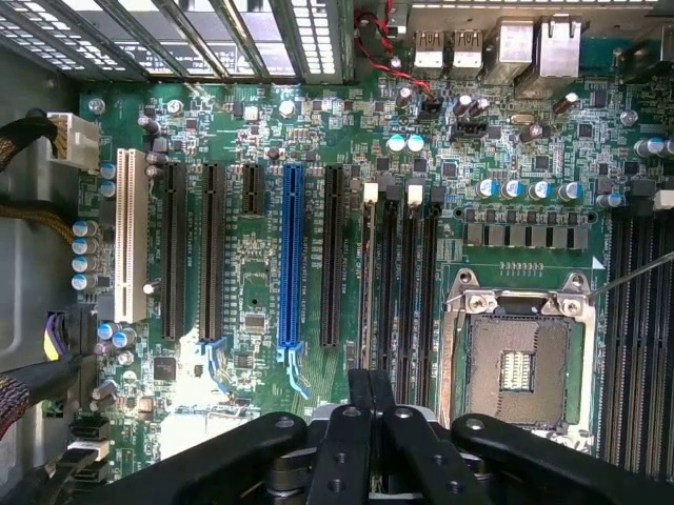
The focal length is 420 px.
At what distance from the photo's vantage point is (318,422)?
0.363 feet

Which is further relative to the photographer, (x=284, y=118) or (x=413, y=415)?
(x=284, y=118)

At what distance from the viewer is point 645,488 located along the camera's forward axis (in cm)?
7.6

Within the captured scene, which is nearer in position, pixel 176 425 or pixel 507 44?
pixel 507 44

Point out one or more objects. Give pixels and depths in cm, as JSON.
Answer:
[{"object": "open processor socket", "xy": [521, 363], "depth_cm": 20.8}]

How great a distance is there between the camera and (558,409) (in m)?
0.208

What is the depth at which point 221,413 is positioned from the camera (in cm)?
21.4

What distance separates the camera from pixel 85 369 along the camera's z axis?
20.8cm

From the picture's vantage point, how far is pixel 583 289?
207 millimetres

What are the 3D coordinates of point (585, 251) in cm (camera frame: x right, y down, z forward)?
(12.5, -0.3, 20.6)

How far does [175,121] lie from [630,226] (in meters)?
0.236

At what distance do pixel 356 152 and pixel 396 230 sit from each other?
4.5 centimetres

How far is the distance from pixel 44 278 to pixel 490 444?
0.700 feet

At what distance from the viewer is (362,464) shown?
0.272ft

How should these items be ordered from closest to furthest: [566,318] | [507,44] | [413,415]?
[413,415], [507,44], [566,318]

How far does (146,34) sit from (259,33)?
4.5 cm

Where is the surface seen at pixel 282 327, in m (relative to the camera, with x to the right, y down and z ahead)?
(-0.027, 0.035, 0.207)

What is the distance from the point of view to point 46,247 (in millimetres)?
204
